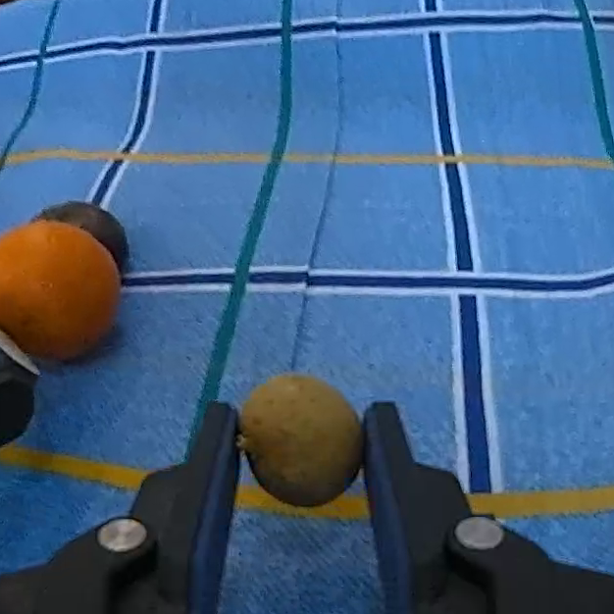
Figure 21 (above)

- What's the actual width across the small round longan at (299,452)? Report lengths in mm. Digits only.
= 23
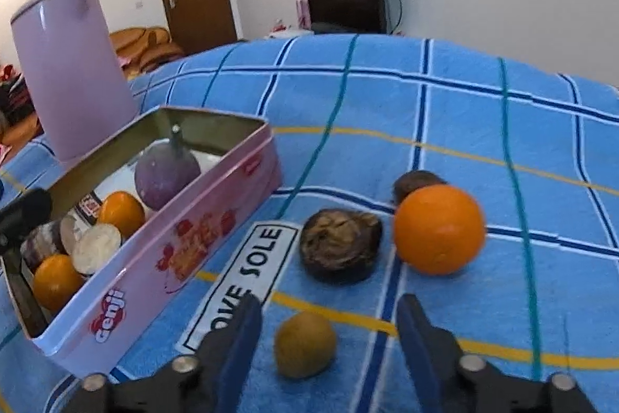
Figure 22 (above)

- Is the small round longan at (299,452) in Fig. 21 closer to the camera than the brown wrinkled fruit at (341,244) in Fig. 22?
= yep
